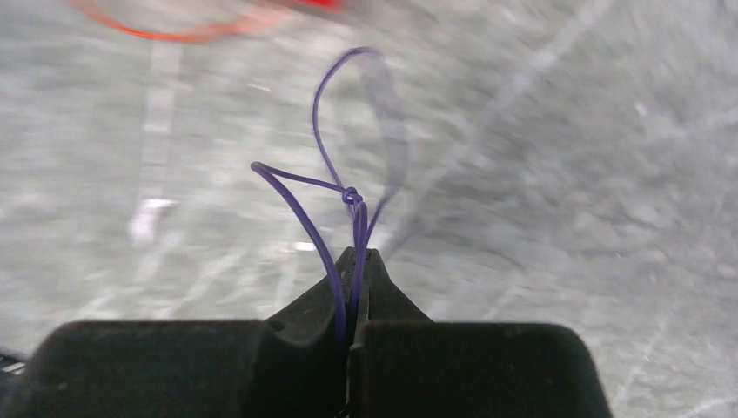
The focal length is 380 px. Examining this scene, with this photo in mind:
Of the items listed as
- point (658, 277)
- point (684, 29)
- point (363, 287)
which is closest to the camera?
point (363, 287)

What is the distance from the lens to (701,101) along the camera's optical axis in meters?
0.166

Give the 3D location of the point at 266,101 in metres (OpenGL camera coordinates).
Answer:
(-0.051, 0.049, -0.175)

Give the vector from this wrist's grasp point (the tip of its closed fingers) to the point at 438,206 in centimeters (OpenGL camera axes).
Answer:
(3.7, 1.9, -3.9)

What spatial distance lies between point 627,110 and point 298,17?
15.2 centimetres

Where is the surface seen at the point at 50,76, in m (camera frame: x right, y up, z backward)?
(-0.153, 0.062, -0.175)

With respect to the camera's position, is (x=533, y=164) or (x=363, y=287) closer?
(x=363, y=287)

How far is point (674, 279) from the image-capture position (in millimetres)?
196

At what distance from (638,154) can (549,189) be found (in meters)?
0.042

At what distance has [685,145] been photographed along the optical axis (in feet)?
0.568

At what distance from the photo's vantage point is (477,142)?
0.581ft

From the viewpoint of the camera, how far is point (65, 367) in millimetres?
31

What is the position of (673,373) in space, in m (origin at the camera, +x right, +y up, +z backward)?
(0.172, -0.096, -0.216)

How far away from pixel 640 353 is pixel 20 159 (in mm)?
349

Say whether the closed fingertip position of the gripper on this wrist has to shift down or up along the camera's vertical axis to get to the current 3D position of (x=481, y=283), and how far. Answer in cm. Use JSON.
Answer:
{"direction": "down", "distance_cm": 2.2}

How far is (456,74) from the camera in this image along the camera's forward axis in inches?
6.59

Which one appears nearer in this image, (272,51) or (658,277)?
(272,51)

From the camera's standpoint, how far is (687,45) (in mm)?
159

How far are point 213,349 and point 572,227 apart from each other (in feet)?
0.634

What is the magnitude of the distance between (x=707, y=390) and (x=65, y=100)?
0.379 meters

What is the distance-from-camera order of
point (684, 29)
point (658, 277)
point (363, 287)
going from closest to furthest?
1. point (363, 287)
2. point (684, 29)
3. point (658, 277)

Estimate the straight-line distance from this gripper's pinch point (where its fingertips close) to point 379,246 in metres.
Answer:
0.049

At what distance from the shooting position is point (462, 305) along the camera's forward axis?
0.678 ft

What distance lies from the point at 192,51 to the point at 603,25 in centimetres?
17.9

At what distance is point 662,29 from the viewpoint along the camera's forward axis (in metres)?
0.158

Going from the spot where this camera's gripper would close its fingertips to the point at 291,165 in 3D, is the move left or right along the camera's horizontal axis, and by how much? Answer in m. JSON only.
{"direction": "left", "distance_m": 0.036}

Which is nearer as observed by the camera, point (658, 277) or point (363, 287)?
point (363, 287)
